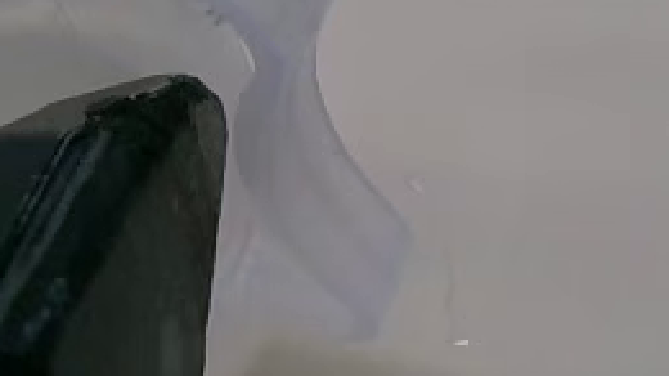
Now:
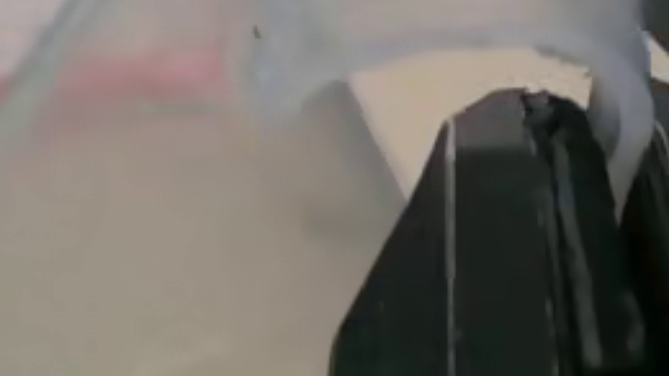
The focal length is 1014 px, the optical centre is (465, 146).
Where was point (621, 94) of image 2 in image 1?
moved
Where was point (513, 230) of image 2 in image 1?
on the gripper
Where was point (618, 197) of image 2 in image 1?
on the gripper
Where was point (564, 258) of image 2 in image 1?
on the gripper
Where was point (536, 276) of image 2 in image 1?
on the gripper
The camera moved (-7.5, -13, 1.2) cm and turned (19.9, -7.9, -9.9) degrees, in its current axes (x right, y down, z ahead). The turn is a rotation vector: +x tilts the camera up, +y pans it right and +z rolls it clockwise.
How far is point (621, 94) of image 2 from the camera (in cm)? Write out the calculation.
Match in image 1: it moved, so can't triangulate
Depth by eye ~ 7.3 cm
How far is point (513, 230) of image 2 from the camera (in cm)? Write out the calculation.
Match in image 1: it moves with the camera, so can't triangulate
Depth by eye ~ 6.6 cm
